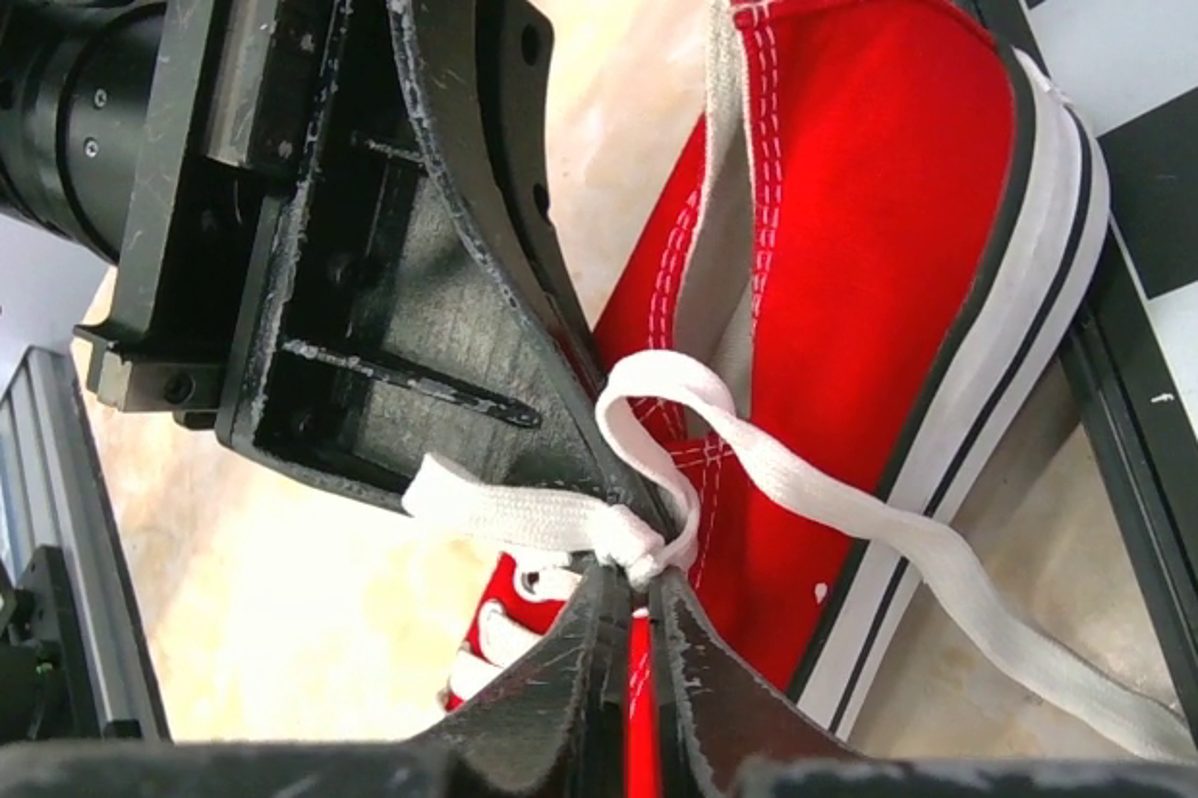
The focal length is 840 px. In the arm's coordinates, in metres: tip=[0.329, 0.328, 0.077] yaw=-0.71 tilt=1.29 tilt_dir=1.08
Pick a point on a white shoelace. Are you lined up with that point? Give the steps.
White shoelace: pixel (547, 522)
Going straight down, the gripper lands at: (754, 617)
Gap right in the picture ≈ -0.008 m
Gap up in the picture ≈ 0.009 m
Picture right, in the arm's axes = (cos(yaw), sin(yaw)) = (cos(-0.71), sin(-0.71)) = (0.758, -0.652)
Picture up, in the arm's axes = (-sin(yaw), cos(yaw)) = (0.652, 0.758)
Move = gap right × picture right + gap up × picture up = -0.008 × (0.758, -0.652) + 0.009 × (0.652, 0.758) = (0.000, 0.012) m
Goal = tip + move = (0.329, 0.328) + (0.000, 0.012) = (0.329, 0.340) m
Distance to move = √(0.000² + 0.012²) = 0.012 m
Lined up (within 0.02 m)? 0.012 < 0.02, so yes
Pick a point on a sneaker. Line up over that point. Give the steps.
Sneaker: pixel (872, 242)
Going straight down, the gripper lands at: (754, 617)
Gap right in the picture ≈ 0.051 m
Gap up in the picture ≈ 0.048 m
Picture right, in the arm's axes = (cos(yaw), sin(yaw)) = (cos(-0.71), sin(-0.71)) = (0.758, -0.652)
Picture up, in the arm's axes = (-sin(yaw), cos(yaw)) = (0.652, 0.758)
Move = gap right × picture right + gap up × picture up = 0.051 × (0.758, -0.652) + 0.048 × (0.652, 0.758) = (0.070, 0.003) m
Goal = tip + move = (0.329, 0.328) + (0.070, 0.003) = (0.399, 0.331) m
Distance to move = √(0.070² + 0.003²) = 0.070 m
Lined up already (within 0.02 m)? 0.070 ≥ 0.02, so no
